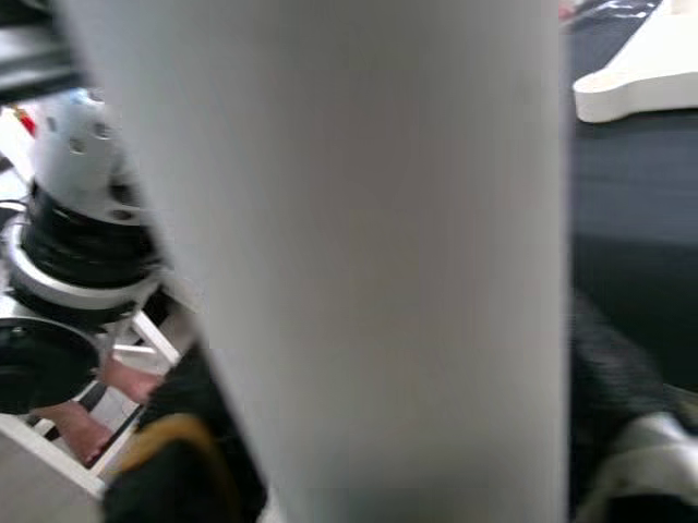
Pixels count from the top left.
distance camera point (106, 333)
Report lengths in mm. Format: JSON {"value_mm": 219}
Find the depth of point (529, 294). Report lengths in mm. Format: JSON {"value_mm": 51}
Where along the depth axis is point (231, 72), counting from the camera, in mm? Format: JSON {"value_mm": 42}
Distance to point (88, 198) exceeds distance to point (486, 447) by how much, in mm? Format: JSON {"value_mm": 110}
